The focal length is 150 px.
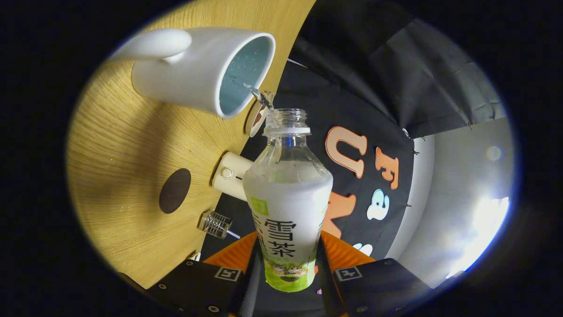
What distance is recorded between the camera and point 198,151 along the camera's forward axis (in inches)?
10.50

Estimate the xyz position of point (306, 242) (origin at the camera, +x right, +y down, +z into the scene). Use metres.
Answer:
(0.017, 0.067, 0.092)

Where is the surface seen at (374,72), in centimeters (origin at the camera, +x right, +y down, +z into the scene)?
(55.9, -62.7, 68.7)

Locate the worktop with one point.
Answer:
(121, 146)

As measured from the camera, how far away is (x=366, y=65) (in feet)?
2.17

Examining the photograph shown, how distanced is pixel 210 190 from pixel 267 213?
1.161ft

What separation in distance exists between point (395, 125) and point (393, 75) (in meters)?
0.54

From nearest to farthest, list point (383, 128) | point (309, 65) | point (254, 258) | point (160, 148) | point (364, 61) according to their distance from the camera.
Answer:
point (254, 258) → point (160, 148) → point (364, 61) → point (309, 65) → point (383, 128)

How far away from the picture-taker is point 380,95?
0.83 metres

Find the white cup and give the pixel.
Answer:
(196, 71)

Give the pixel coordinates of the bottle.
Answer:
(288, 198)

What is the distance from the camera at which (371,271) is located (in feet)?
0.17

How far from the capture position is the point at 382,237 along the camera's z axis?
0.72m

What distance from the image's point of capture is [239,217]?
0.57 meters

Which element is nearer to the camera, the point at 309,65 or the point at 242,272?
the point at 242,272

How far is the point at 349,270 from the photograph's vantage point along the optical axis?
5.9cm

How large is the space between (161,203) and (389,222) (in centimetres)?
116.2

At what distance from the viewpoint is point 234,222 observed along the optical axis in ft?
1.84

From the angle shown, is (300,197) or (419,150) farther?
(419,150)

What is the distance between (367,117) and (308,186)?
1.04 m
